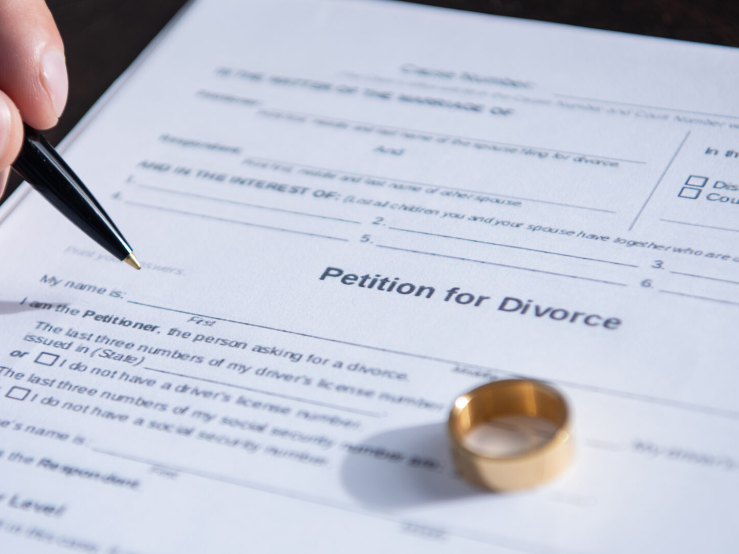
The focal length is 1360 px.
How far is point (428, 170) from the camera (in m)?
0.288
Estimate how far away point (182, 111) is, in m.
0.318
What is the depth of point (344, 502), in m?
0.224
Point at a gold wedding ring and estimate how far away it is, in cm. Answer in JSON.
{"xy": [511, 434], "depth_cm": 23.1}
